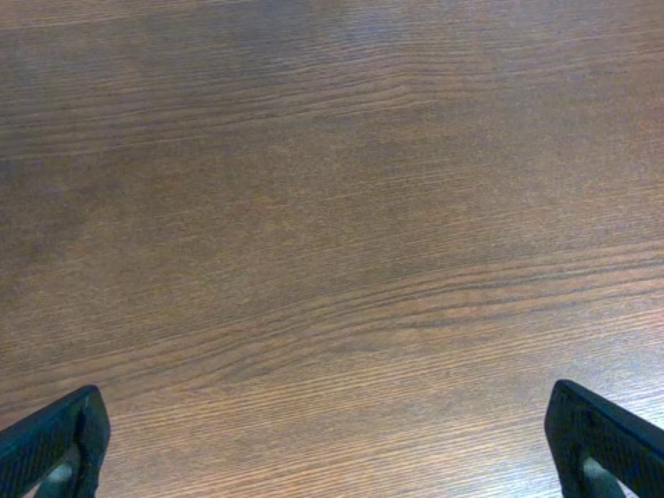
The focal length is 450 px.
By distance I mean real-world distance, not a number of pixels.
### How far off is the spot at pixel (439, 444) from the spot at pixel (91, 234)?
Straight-line distance, the spot at pixel (91, 234) to the spot at pixel (439, 444): 10.5 inches.

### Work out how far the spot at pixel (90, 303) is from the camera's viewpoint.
By my estimate, the spot at pixel (90, 303) is 11.4 inches from the camera.

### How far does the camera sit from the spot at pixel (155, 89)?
From the viewpoint of this photo, the spot at pixel (155, 89) is 12.8 inches away.

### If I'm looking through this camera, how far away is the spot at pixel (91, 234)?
The spot at pixel (91, 234) is at a depth of 11.7 inches.

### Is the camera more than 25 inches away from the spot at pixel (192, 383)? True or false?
false

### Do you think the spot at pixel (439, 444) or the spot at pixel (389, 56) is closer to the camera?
Of the spot at pixel (439, 444) and the spot at pixel (389, 56), the shallower in depth is the spot at pixel (439, 444).

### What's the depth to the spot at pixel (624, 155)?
By my estimate, the spot at pixel (624, 155) is 13.5 inches from the camera.

